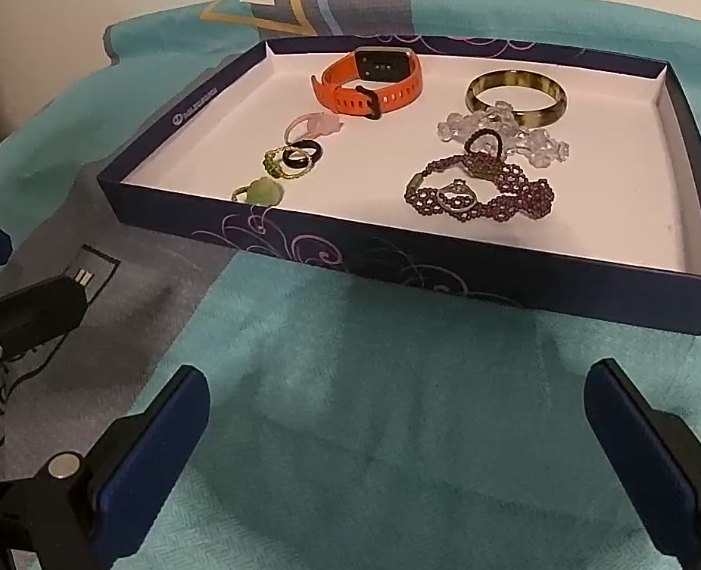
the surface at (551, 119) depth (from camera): 23 cm
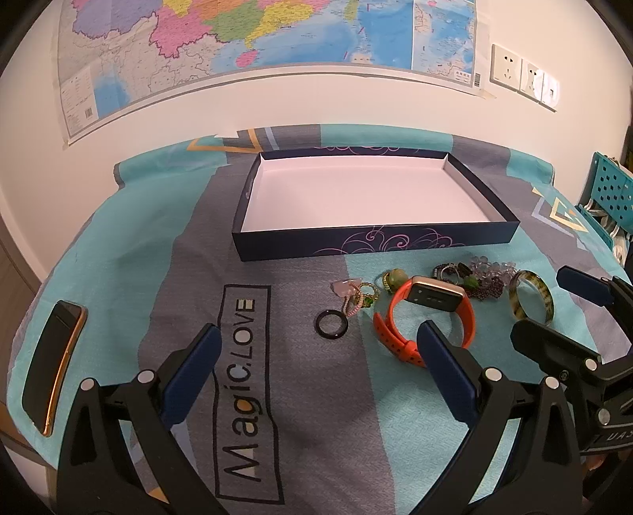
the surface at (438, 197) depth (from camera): 28 cm
